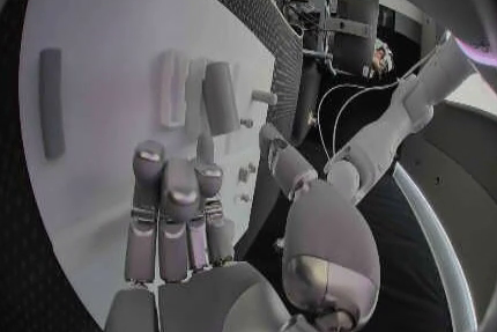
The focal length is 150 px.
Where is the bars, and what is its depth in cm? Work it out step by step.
Pixel: (221, 94)
Edge pixels: (203, 101), (234, 95)
Apparent size = √((234 − 203)² + (101 − 95)²) = 32 px
Actual size ≈ 3.2 cm
Depth = focal length × actual size ÷ apparent size = 150 × 3.2 ÷ 32 = 15.0 cm
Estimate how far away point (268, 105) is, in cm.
34.2
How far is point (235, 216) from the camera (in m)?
0.337
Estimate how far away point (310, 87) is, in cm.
116.2
